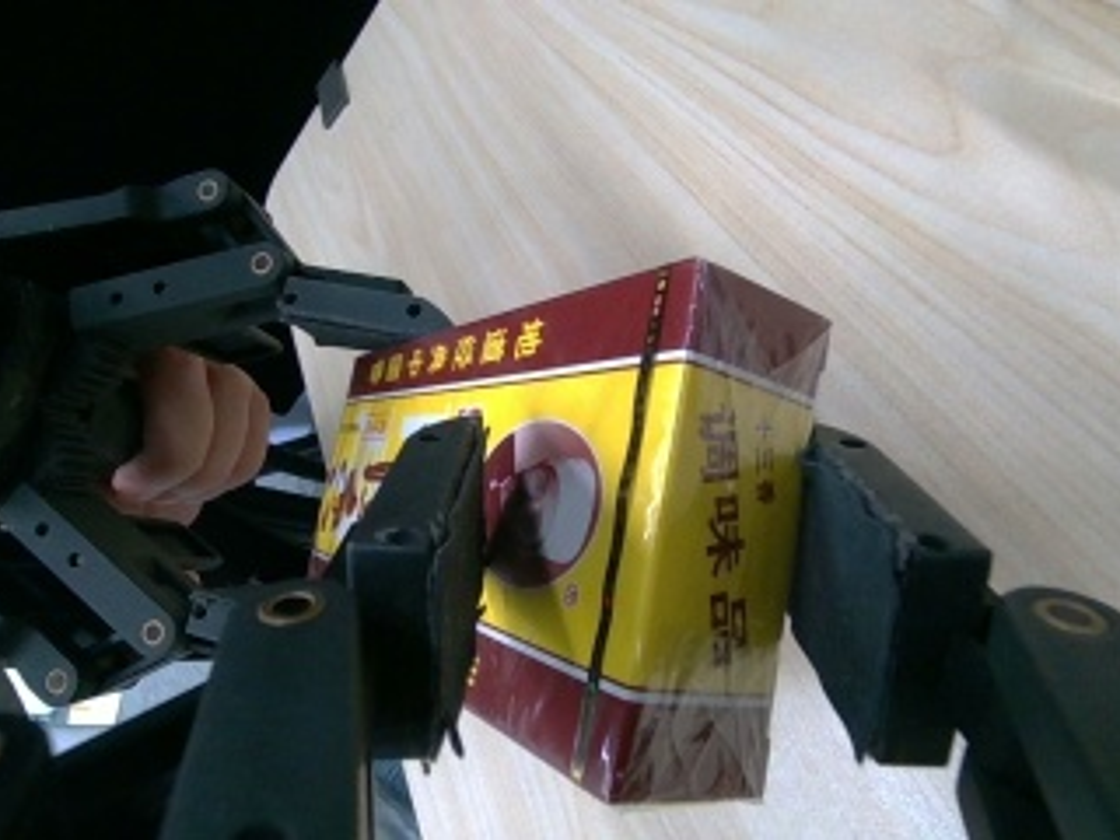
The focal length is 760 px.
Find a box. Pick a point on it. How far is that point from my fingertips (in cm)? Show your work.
Where the fingertips would meet: pixel (616, 464), depth: about 11.2 cm
Box: pixel (642, 379), depth: about 8.0 cm
Forward = object depth - fingertip depth = 8.0 - 11.2 = -3.2 cm
Right of the fingertips: about 0.0 cm
Down from the fingertips: about -1.1 cm
Total distance = sqrt(forward^2 + right^2 + down^2) = sqrt((-3.2)^2 + 0.0^2 + (-1.1)^2) = 3.4 cm
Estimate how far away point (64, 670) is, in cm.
15.2
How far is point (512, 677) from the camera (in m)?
0.085
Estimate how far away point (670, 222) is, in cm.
22.6
